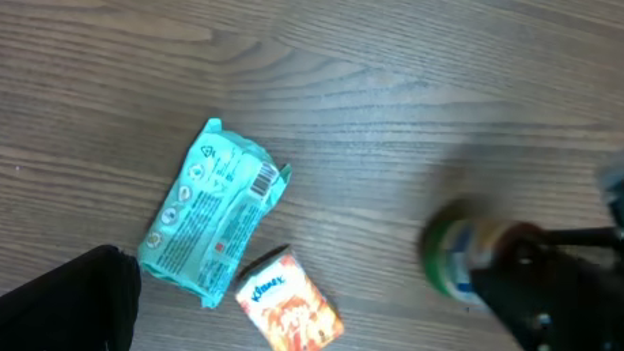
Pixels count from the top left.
Operator: how far forward must the claw go to be level with the teal packet at x=231, y=182
Robot: Around 20.9 cm.
Operator: how far forward must the claw go to be level with the orange packet at x=282, y=301
Robot: Around 16.4 cm.
Operator: How far sideways must you move the gripper to be aligned with the teal packet at x=231, y=182?
Robot: Left 8.2 cm.
Operator: Which way should you move, and how far in each direction, so you point directly at the orange packet at x=282, y=301?
Robot: Left 4.3 cm, down 19.5 cm.
